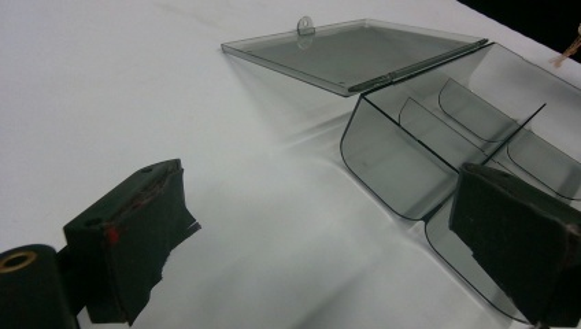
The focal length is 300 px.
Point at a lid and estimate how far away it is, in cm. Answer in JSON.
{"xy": [325, 47], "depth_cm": 26.6}
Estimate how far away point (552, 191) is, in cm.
20.0
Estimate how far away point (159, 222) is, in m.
0.076
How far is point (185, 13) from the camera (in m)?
0.255
